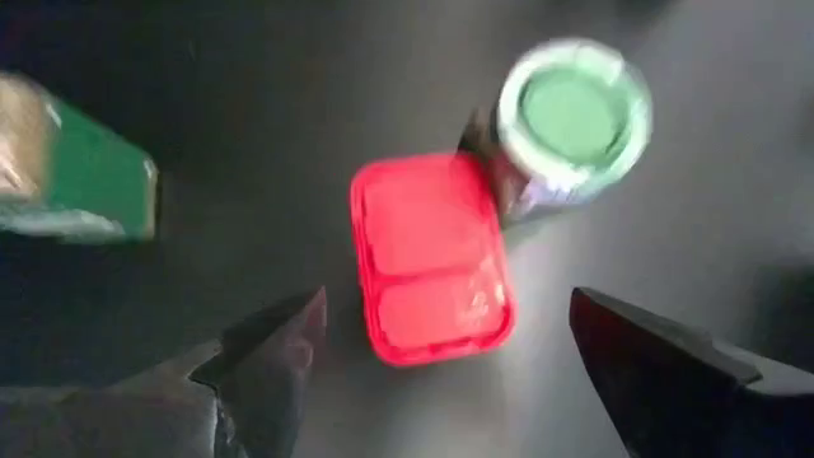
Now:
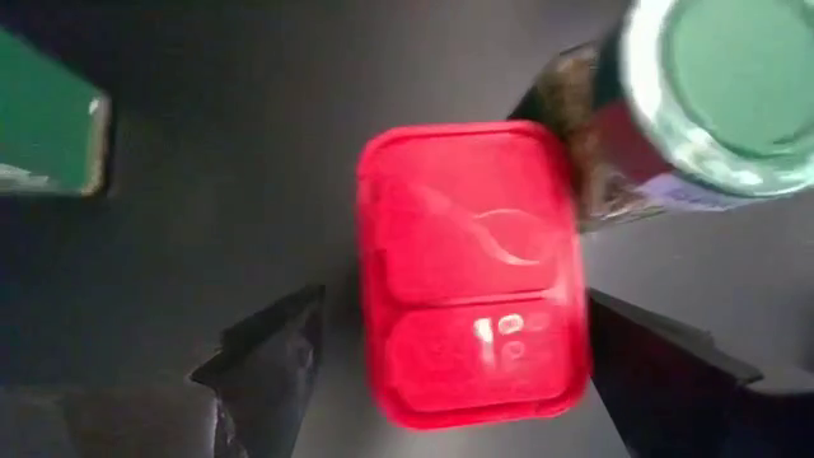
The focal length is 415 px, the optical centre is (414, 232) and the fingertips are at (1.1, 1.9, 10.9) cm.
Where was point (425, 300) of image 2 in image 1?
[401, 273]
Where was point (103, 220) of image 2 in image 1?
[157, 256]
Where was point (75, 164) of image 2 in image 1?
[136, 212]
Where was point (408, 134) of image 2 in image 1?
[379, 168]
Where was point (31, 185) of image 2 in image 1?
[107, 229]
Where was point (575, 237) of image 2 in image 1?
[497, 226]
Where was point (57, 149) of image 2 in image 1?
[123, 201]
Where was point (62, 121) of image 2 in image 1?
[124, 180]
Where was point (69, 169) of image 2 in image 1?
[131, 216]
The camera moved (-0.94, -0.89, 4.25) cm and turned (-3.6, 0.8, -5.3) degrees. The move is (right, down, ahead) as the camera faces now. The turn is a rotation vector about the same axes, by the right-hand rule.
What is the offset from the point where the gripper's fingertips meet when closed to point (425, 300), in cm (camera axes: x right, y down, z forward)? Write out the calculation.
In image 1: (401, 273)
Lens distortion: small
With the camera's turn undone = (401, 273) rotated by (3.6, -0.8, 5.3) degrees = (393, 245)
Parallax in y = 245 − 300 = -55 px
Pixels from centre = 245 − 232 = 13 px
Depth = (focal length × move down − pixels from centre × move ahead) / parallax = (415 × (-0.89) − 13 × 4.25) / (-55) = (-369.35 − 55.25) / (-55) = -424.6 / (-55) = 7.7 cm
Right of the camera = (x − centre x) × depth / focal length = (425 − 414) × 7.7 / 415 = 0.2 cm
Down from the camera = (y − centre y) × depth / focal length = (300 − 232) × 7.7 / 415 = 1.3 cm
From the fingertips = (right, down, depth) − fingertips = (0.2, 1.3, 7.7) − (1.1, 1.9, 10.9) = (-0.9, -0.6, -3.2) cm
Would closing now pinch that exact spot? maybe
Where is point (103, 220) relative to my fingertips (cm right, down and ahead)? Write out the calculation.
In image 1: (157, 256)
Lens distortion: small
With the camera's turn undone = (157, 256) rotated by (3.6, -0.8, 5.3) degrees = (149, 206)
Parallax in x = 149 − 103 = 46 px
Pixels from centre = 149 − 414 = -265 px
Depth = (focal length × move right − pixels from centre × move ahead) / parallax = (415 × (-0.94) − (-265) × 4.25) / 46 = (-390.1 − (-1126.25)) / 46 = 736.15 / 46 = 16.0 cm
Right of the camera = (x − centre x) × depth / focal length = (103 − 414) × 16.0 / 415 = -12.0 cm
Down from the camera = (y − centre y) × depth / focal length = (220 − 232) × 16.0 / 415 = -0.5 cm
From the fingertips = (right, down, depth) − fingertips = (-12.0, -0.5, 16.0) − (1.1, 1.9, 10.9) = (-13.1, -2.4, 5.1) cm
Would closing now pinch that exact spot? no
